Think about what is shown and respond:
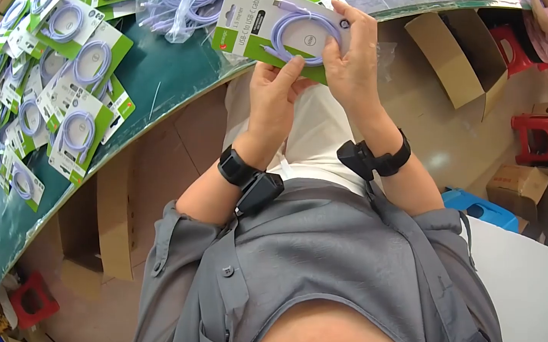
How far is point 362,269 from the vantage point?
0.607ft

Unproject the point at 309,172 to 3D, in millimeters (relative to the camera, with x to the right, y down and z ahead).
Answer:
(69, 2, 451)

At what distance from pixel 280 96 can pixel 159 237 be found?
23.2cm

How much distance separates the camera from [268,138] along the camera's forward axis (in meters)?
0.297

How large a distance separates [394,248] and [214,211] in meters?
0.247

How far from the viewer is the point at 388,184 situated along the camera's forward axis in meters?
0.315

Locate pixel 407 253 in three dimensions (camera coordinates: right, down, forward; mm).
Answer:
(132, 81, 197)

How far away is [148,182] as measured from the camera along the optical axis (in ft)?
3.352

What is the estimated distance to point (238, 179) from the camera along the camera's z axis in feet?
1.009

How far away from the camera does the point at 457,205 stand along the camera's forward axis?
2.794 feet

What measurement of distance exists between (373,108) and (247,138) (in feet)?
0.517

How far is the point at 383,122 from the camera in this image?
0.254 meters

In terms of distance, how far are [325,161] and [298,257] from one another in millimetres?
331

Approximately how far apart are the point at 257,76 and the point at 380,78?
3.153ft

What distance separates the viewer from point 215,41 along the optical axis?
0.265 meters

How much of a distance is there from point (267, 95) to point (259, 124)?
0.124 ft

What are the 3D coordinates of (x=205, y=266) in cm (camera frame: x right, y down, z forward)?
(-7.0, 9.7, 22.0)

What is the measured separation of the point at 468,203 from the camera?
861mm

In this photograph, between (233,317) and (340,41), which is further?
(340,41)
